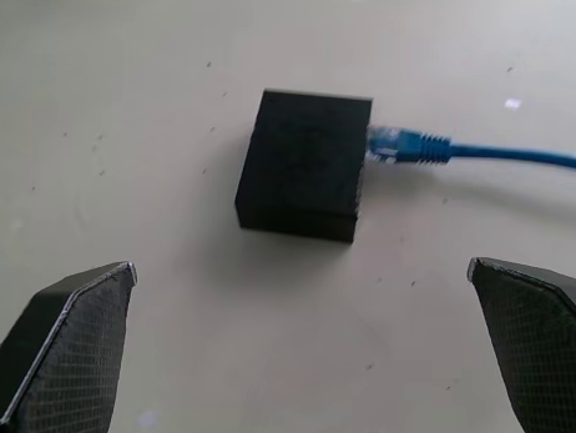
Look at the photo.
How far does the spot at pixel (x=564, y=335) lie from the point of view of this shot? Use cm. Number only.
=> 7.2
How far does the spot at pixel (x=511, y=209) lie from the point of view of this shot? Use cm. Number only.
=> 17.2
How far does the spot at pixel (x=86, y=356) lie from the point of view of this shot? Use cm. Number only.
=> 7.2
